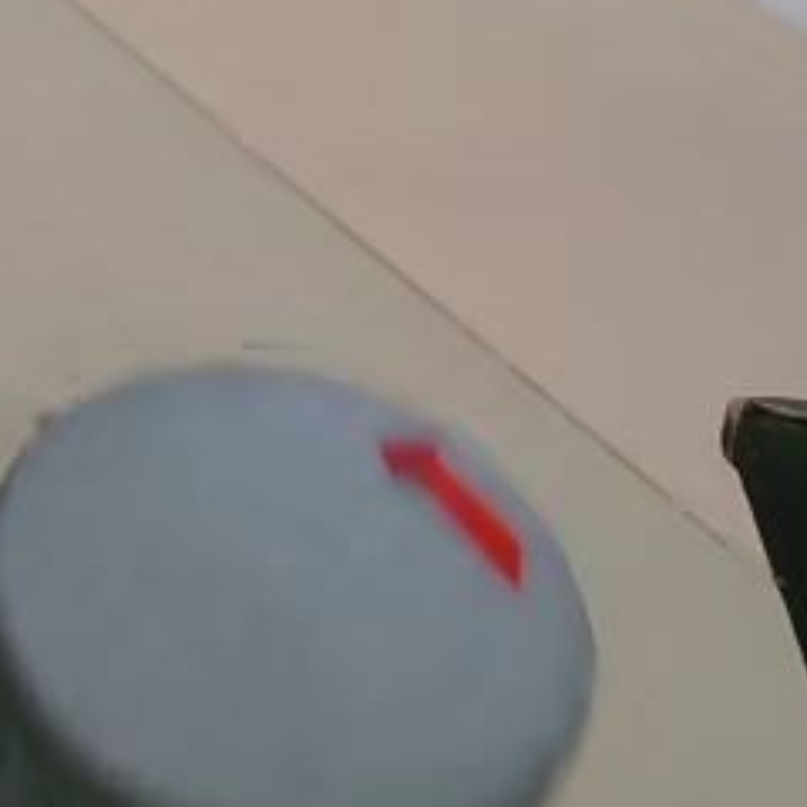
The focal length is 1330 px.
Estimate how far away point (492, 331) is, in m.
0.38
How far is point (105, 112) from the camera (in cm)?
42.7
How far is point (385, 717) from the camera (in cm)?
10.6
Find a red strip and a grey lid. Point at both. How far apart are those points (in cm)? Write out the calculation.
Red strip: pixel (418, 462), depth ≈ 12.6 cm
Grey lid: pixel (247, 623), depth ≈ 10.9 cm
Difference across the image ≈ 2.0 cm
Depth difference = 12.6 − 10.9 = 1.7 cm
Distance = √(difference across the image² + depth difference²) = √(2.0² + 1.7²) = 2.6 cm
